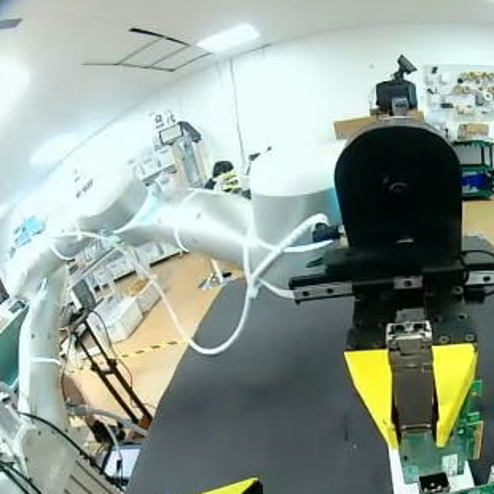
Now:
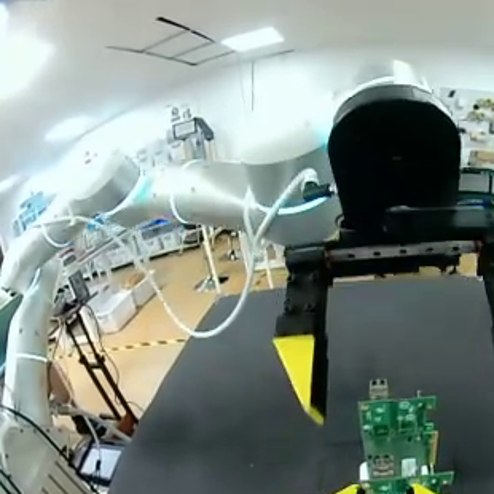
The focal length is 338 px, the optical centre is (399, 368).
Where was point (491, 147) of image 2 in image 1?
[479, 119]
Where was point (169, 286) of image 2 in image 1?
[173, 288]
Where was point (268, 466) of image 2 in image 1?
[292, 425]
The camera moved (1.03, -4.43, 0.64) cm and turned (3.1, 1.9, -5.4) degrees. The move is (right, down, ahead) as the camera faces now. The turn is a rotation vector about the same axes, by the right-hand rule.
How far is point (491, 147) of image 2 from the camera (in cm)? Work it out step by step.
Match in image 1: (479, 119)
Lens distortion: too large to triangulate
Depth by eye ≈ 352.8 cm
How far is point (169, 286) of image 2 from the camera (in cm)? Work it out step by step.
Match in image 1: (173, 288)
Lens distortion: too large to triangulate
Depth by eye ≈ 274.4 cm
